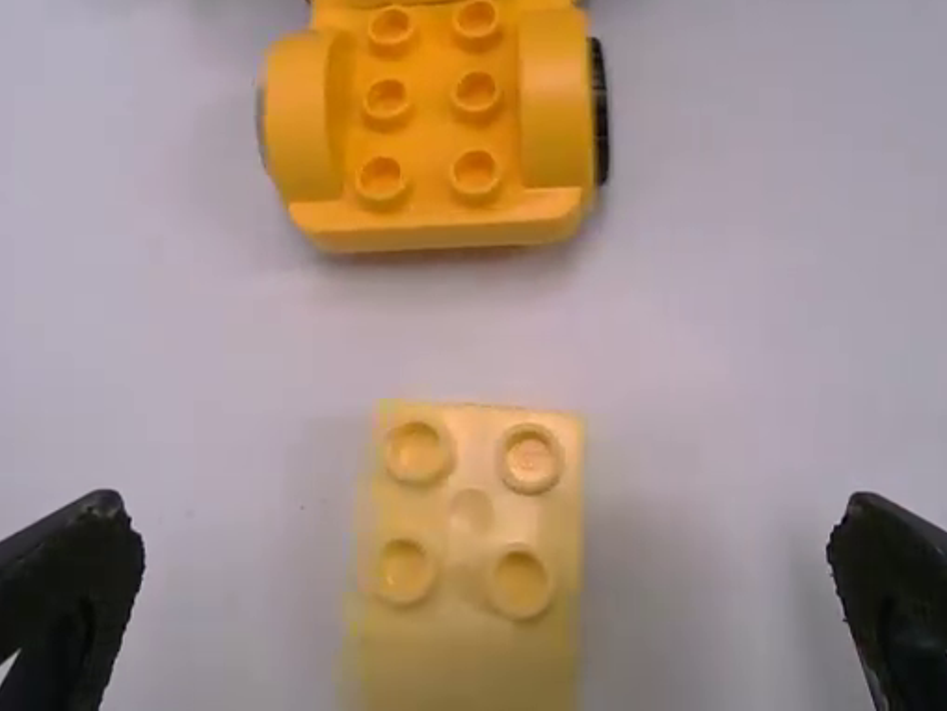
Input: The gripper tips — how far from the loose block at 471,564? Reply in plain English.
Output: The distance from the fingertips to the loose block at 471,564 is 0.9 centimetres.
